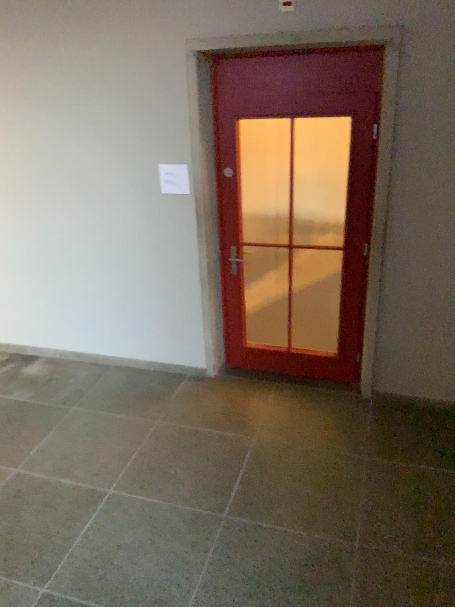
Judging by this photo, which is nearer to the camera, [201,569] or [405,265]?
[201,569]

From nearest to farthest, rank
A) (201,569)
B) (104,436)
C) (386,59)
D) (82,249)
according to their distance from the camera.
(201,569) < (386,59) < (104,436) < (82,249)

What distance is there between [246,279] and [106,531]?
1987 mm

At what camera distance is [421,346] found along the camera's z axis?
3518mm

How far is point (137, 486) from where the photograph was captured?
308 cm

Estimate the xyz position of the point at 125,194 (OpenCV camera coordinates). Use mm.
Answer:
(-746, -757, 3754)

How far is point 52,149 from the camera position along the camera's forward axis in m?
3.79

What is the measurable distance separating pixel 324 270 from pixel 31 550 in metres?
2.53

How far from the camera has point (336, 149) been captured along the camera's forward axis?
3.33 metres

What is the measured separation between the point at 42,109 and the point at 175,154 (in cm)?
105

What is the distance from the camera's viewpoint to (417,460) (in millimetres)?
3191

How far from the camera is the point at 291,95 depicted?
3.28 meters

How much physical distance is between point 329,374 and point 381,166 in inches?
66.3

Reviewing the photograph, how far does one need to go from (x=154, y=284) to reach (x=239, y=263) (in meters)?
0.70

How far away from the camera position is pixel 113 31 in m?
3.30

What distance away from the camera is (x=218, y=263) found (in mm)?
3904

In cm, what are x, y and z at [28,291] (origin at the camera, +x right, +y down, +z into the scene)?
(-173, -5, 444)

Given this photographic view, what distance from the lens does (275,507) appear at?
2.89 m

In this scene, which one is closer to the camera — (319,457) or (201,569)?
(201,569)

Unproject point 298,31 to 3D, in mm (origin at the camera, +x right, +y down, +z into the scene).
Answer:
(425, -1568, 2996)

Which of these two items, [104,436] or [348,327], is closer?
[104,436]

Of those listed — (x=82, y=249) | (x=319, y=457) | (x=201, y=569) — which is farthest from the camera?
(x=82, y=249)

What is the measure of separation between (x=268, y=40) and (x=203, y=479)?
2683 millimetres
